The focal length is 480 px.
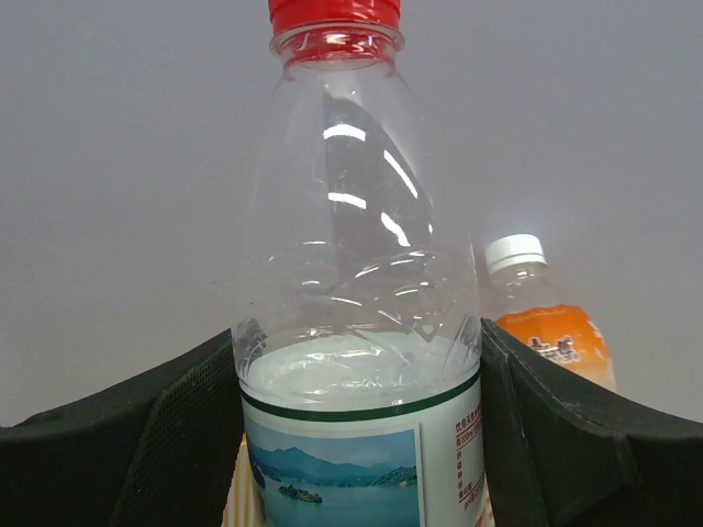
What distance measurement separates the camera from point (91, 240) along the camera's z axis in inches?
10.56

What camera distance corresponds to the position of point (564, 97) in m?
0.212

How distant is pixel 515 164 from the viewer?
9.09 inches

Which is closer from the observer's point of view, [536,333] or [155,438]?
[155,438]

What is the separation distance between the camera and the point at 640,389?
0.329m

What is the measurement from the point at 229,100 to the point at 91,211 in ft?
0.326

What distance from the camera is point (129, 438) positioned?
2.91 inches

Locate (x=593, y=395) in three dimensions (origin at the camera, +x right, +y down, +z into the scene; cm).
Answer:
(4.4, 2.4, 8.3)

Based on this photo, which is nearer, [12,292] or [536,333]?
[536,333]

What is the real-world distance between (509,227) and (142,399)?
0.688ft

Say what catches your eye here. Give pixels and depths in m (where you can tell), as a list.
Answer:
- clear red-capped bottle (355, 253)
- orange-label bottle (556, 343): 0.199 m

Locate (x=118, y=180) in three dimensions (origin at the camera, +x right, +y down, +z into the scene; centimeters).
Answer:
(-11.7, -4.2, 24.8)

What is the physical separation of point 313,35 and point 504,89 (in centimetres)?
12.7

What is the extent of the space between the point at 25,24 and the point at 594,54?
24.6cm

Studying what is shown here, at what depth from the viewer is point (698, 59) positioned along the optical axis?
199 millimetres

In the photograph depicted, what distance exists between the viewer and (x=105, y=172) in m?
0.246

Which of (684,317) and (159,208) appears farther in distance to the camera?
(684,317)

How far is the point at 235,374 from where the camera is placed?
12.3 cm
